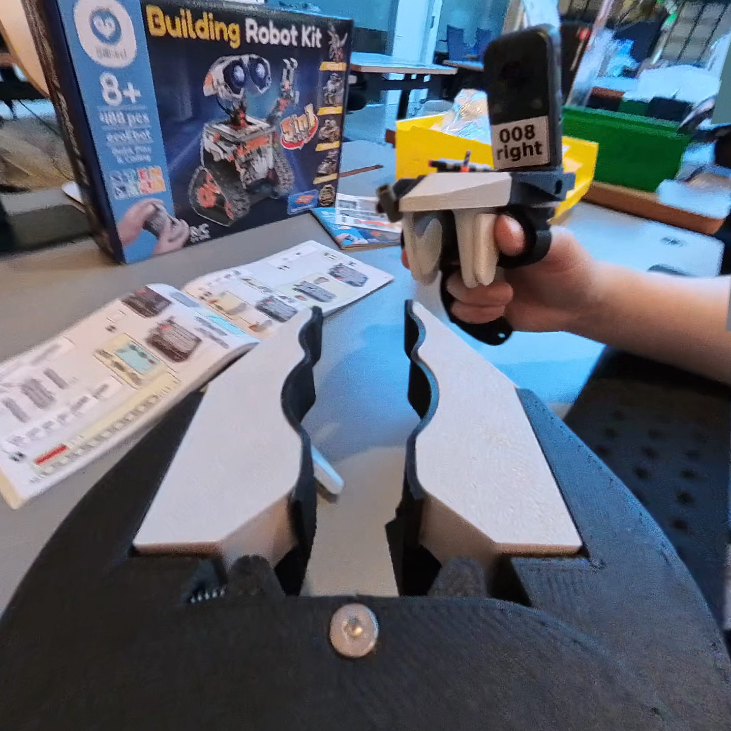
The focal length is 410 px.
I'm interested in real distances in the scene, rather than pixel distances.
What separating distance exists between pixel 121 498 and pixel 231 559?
0.02 metres

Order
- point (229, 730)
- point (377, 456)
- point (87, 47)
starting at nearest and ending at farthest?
point (229, 730) → point (377, 456) → point (87, 47)

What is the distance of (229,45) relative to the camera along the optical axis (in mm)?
374

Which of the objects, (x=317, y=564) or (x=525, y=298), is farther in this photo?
(x=525, y=298)

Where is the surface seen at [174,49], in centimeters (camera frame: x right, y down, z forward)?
(-16.5, -27.6, 34.3)

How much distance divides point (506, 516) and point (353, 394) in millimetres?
244

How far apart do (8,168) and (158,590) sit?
3.51 m

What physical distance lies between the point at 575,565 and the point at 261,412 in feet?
0.21

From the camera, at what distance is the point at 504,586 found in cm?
6.4

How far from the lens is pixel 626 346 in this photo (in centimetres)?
32.4

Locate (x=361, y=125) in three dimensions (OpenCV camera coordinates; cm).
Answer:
(-2.6, -258.9, 427.2)

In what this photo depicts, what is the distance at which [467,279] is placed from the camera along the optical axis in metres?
0.22

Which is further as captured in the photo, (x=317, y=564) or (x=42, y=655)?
(x=317, y=564)

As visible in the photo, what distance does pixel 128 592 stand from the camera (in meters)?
0.06

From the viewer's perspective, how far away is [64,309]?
0.35 m

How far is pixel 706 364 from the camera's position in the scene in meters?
0.31

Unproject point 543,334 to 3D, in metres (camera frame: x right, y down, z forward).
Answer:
(0.175, -0.032, 0.398)

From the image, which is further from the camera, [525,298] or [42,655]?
[525,298]

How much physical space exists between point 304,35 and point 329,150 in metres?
0.13

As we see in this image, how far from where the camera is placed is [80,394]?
278mm

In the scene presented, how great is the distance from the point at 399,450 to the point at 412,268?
0.392ft

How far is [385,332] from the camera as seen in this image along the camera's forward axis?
0.37 meters

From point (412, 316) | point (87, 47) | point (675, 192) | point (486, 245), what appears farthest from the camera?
point (675, 192)
